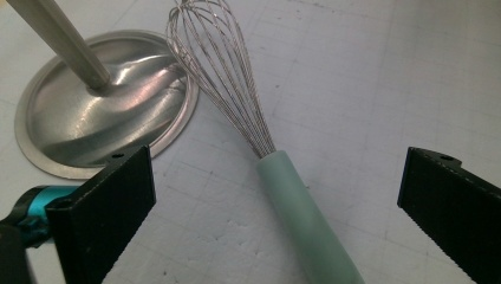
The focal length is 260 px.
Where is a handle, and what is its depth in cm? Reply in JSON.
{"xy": [301, 207], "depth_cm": 14.5}
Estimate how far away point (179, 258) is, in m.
0.157
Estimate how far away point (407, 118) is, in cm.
19.4
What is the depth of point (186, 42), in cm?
23.8
